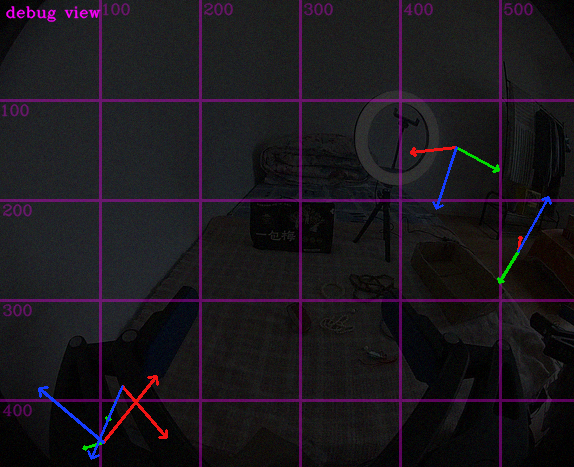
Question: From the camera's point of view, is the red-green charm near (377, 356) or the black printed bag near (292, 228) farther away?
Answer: the black printed bag

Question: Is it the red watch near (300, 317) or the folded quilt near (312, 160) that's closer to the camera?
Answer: the red watch

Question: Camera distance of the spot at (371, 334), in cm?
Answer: 35.8 centimeters

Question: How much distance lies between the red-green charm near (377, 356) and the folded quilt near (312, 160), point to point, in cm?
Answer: 120.9 centimeters

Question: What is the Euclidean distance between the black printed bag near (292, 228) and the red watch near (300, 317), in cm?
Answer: 30.4 centimeters

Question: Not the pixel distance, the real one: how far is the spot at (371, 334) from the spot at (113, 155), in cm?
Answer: 60.0 centimeters

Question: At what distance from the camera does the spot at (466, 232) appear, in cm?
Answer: 146.9 centimeters

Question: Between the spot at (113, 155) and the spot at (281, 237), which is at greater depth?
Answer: the spot at (281, 237)

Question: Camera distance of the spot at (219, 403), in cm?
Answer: 23.8 centimeters

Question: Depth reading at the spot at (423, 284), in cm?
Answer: 47.4 centimeters

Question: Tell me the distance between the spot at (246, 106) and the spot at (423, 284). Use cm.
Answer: 117.9 centimeters

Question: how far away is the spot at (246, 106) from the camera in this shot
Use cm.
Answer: 109.7 centimeters

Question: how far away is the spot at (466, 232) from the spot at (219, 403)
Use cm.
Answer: 208.6 centimeters

